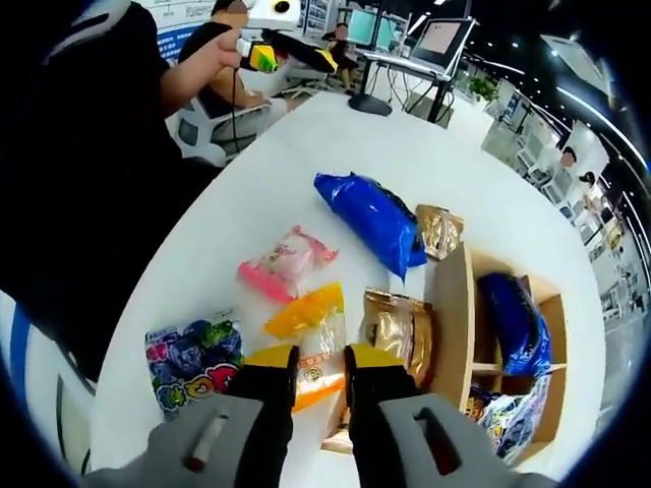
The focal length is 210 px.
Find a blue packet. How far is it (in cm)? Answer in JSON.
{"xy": [371, 210], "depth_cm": 16.2}
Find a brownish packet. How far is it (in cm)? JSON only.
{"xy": [439, 226], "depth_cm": 20.7}
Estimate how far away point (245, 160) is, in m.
0.24
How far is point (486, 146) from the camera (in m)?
2.35
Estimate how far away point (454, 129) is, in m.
1.38
